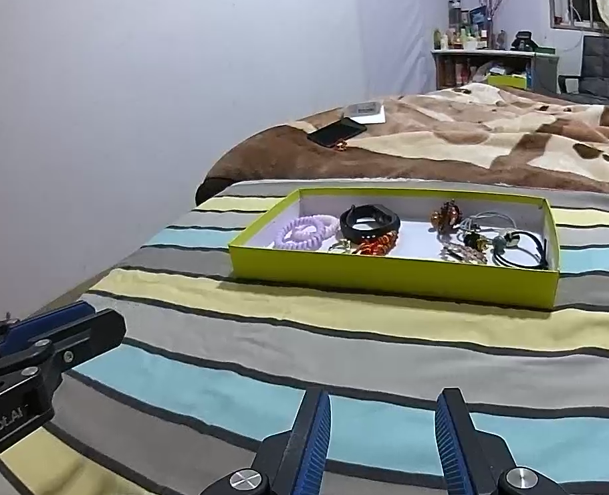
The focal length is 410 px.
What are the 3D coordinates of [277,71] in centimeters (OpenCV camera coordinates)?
(-15.5, -83.3, 182.8)

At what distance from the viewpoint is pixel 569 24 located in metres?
2.034

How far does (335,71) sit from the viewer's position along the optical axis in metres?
2.041

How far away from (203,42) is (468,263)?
1663 mm

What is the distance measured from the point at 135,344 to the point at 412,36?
2.595 metres

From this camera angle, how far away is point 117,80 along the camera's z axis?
139.3 centimetres

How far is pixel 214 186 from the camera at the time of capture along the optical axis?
105.5 centimetres

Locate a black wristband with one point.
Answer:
(370,221)

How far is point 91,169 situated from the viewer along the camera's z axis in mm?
1432

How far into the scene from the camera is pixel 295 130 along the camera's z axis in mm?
1073

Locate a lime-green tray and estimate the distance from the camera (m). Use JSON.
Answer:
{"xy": [383, 277], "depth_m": 0.311}

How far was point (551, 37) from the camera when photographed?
2.142 meters

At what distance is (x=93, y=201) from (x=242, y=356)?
1.449m

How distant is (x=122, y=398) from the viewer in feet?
0.860

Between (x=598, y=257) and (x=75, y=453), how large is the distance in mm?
445

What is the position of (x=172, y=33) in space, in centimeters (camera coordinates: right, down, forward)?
(-57.1, -87.4, 146.6)

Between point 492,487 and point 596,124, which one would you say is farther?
point 596,124

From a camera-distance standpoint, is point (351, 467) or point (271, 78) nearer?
point (351, 467)
